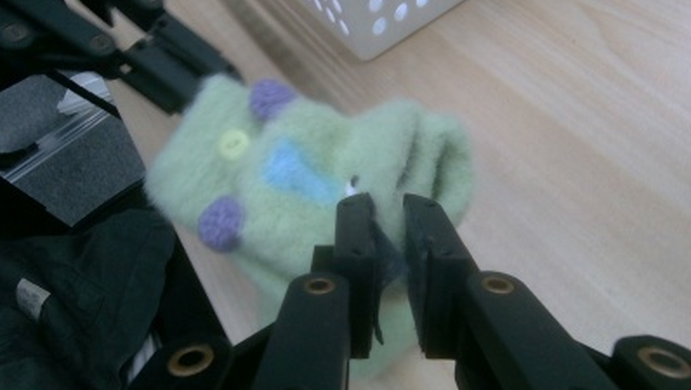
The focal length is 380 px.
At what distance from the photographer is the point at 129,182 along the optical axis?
1.08m

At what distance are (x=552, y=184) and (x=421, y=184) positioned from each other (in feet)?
0.36

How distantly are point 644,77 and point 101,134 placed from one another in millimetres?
1367

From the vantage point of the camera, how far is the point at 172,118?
24.6 centimetres

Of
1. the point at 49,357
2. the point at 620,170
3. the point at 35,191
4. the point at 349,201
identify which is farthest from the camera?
the point at 35,191

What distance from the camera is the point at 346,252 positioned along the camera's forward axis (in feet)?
0.24

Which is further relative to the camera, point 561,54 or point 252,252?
point 561,54

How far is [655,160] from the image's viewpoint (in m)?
0.17

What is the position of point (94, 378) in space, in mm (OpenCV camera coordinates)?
(-173, 127, 259)

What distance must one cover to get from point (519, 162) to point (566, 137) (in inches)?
1.02

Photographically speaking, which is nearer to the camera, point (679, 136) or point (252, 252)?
point (252, 252)

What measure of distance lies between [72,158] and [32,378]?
1184mm

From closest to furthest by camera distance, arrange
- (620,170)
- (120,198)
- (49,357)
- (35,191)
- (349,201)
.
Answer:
(349,201)
(620,170)
(49,357)
(120,198)
(35,191)

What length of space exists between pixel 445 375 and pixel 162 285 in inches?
8.45

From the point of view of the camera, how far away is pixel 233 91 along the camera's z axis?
11.4cm

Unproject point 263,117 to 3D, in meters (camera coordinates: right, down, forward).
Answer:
(-0.022, -0.021, 0.102)

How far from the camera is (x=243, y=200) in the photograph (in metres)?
0.09

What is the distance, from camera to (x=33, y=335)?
0.859ft

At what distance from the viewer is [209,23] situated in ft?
0.93

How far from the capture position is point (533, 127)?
0.19m

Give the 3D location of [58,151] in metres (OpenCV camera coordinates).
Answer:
(-0.909, -0.137, 1.198)

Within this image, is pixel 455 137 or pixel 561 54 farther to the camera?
pixel 561 54

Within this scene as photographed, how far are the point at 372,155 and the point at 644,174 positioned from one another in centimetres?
14.7
